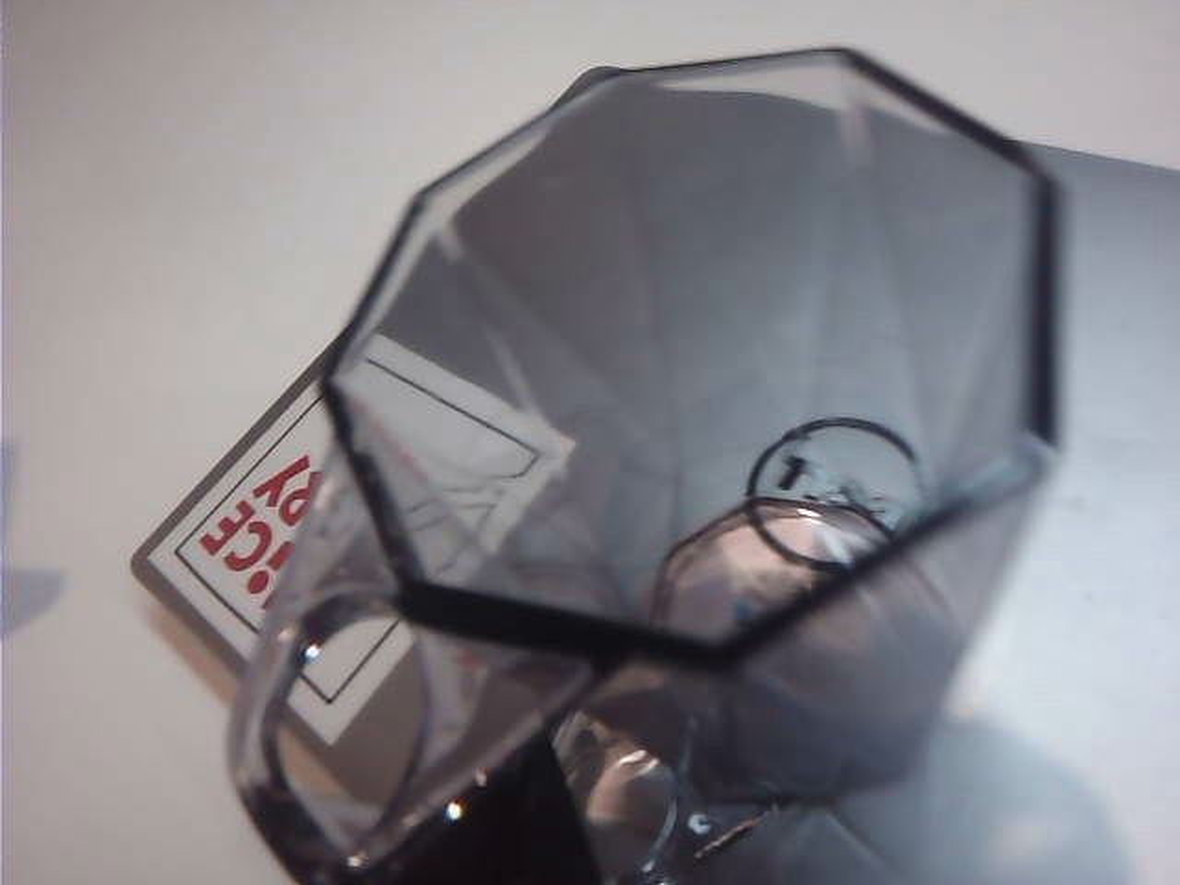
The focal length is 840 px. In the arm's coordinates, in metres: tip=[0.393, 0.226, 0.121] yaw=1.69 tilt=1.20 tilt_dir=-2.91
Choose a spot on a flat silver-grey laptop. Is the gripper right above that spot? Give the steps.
Flat silver-grey laptop: pixel (1125, 332)
Where the gripper would land: (659, 877)
Gap right in the picture ≈ 0.107 m
Gap up in the picture ≈ 0.103 m
Picture right, in the arm's axes = (cos(yaw), sin(yaw)) = (cos(1.69), sin(1.69)) = (-0.119, 0.993)
Picture up, in the arm's axes = (-sin(yaw), cos(yaw)) = (-0.993, -0.119)
Move = gap right × picture right + gap up × picture up = 0.107 × (-0.119, 0.993) + 0.103 × (-0.993, -0.119) = (-0.115, 0.094) m
New position = tip + move = (0.393, 0.226) + (-0.115, 0.094) = (0.278, 0.320) m
Distance to move = √((-0.115)² + 0.094²) = 0.149 m
Lined up (within 0.02 m)? 0.149 ≥ 0.02, so no
